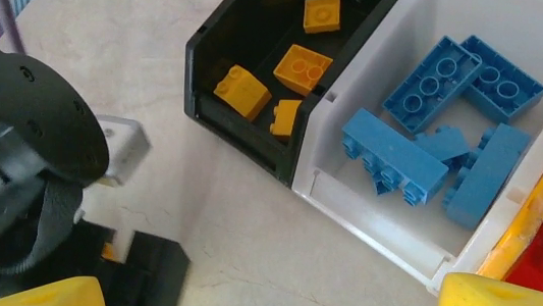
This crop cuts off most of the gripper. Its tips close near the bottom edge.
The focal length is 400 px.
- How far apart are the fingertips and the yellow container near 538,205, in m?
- ~0.159m
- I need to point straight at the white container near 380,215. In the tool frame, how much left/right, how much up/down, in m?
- 0.069m to the right, then 0.072m down
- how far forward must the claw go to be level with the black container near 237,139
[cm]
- ~21.2cm
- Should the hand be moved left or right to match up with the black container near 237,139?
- left
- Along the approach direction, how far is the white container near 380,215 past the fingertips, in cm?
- ~13.0cm
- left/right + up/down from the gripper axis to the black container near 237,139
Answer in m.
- 0.022m to the left, then 0.060m down
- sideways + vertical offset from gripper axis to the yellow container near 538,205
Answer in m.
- 0.128m to the right, then 0.036m down
